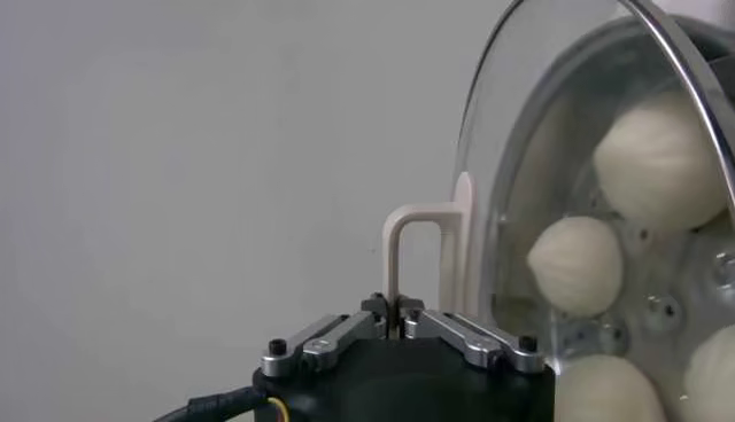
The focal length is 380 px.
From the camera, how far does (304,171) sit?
541mm

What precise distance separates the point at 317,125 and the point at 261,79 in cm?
10.0

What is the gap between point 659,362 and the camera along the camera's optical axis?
0.742 ft

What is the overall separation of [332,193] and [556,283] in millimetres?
339

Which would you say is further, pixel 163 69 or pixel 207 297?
pixel 207 297

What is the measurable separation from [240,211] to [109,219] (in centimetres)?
19.3

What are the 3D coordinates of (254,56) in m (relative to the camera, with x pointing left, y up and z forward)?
(0.162, 0.218, 0.520)

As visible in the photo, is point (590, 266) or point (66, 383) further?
point (66, 383)

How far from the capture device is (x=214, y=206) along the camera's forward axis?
546 millimetres

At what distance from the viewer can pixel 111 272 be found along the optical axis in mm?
557

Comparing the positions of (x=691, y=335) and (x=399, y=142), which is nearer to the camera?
(x=691, y=335)

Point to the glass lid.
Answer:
[539, 172]

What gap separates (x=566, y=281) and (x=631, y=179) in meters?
0.097

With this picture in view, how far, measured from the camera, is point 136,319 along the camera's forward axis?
568 millimetres

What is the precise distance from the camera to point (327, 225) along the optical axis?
0.551 meters

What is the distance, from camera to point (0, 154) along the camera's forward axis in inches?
20.90

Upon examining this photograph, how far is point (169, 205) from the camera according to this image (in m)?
0.545

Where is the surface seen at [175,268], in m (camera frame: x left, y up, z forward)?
(0.291, -0.081, 0.558)
